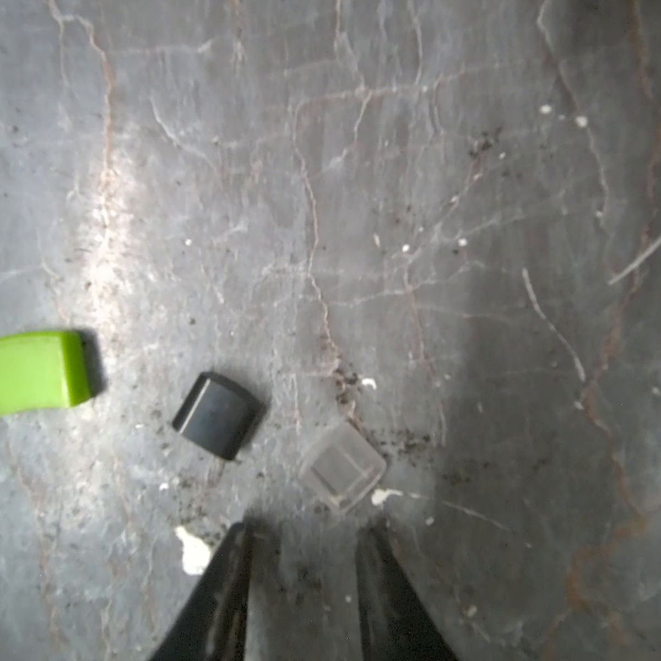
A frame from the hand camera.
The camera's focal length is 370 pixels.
Input: Align with the black cap at (217, 414): left or right?
Output: left
Input: wrist cam says up or down from the gripper axis for the black cap at (217, 414)?
Output: up
Input: Where along the depth axis is the black cap at (217, 414), counting from the camera? Round it. Spell it out.
Output: nine centimetres
